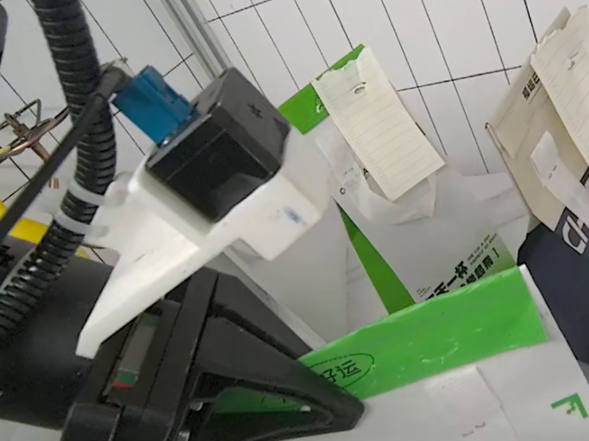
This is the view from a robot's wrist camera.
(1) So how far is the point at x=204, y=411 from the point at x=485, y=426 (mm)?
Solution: 114 mm.
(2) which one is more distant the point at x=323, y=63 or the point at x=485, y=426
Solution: The point at x=323, y=63.
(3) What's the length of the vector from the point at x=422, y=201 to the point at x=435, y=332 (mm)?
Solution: 337 mm.
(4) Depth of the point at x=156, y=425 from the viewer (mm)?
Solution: 205 mm.
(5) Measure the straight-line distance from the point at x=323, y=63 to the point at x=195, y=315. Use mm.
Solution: 683 mm.
